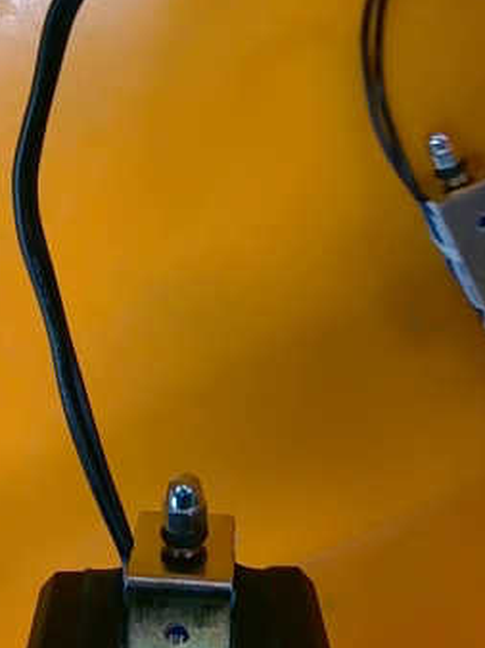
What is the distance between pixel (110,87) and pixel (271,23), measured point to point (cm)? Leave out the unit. 3
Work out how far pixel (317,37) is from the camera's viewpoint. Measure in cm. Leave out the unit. 13
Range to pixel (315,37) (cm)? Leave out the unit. 13
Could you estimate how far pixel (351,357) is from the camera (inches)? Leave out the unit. 6
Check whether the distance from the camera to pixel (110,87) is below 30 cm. Yes.
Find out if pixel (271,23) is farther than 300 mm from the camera No.
